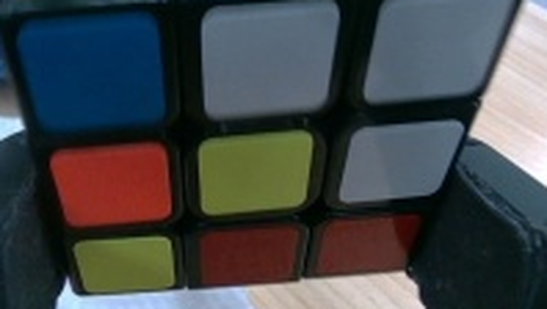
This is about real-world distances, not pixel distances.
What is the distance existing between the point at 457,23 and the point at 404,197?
0.029 m

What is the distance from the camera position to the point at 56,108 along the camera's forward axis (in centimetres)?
6.7

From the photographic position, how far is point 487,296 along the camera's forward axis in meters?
0.082

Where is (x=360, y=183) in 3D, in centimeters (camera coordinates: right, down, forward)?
(1.2, 0.4, 8.5)

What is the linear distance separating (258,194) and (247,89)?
0.060ft

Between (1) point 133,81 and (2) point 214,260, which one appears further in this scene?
(2) point 214,260

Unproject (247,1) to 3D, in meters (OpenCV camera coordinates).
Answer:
(-0.003, -0.016, 0.063)

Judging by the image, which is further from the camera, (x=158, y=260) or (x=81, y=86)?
(x=158, y=260)

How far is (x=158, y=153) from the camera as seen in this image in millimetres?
75

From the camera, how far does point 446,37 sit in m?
0.071

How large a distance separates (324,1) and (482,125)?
0.936 feet

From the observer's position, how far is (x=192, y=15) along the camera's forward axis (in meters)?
0.062

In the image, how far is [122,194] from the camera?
0.079 m

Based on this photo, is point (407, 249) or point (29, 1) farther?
point (407, 249)

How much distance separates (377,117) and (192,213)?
28 mm

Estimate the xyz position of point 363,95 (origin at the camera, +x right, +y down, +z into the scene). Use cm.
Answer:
(1.0, -0.7, 7.4)

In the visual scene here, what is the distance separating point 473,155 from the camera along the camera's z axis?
0.303ft

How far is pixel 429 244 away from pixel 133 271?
0.045 meters

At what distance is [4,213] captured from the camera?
0.066 meters

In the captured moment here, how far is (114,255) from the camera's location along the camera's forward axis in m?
0.087
